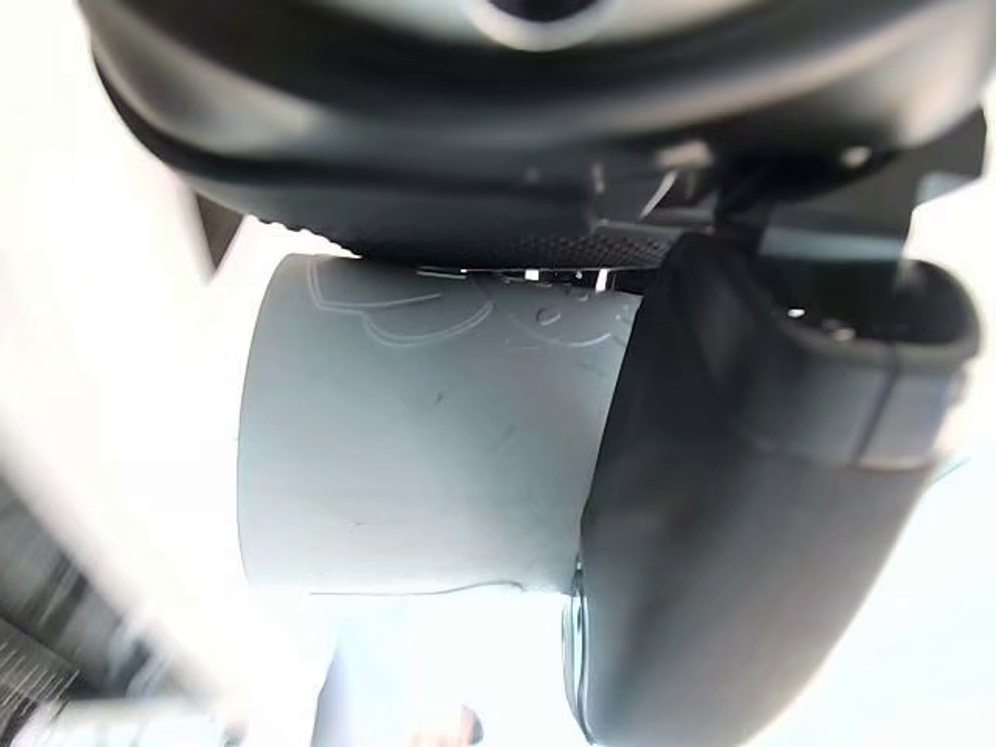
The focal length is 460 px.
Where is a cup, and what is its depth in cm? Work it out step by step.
Location: (422, 452)
Edge pixels: (409, 589), (448, 281)
Apparent size = √((448 − 409)² + (589 − 281)²) = 310 px
Actual size ≈ 5.4 cm
Distance = focal length × actual size ÷ apparent size = 460 × 5.4 ÷ 310 = 8.0 cm
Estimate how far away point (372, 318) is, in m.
0.080
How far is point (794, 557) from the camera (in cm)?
5.3
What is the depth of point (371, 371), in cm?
7.7
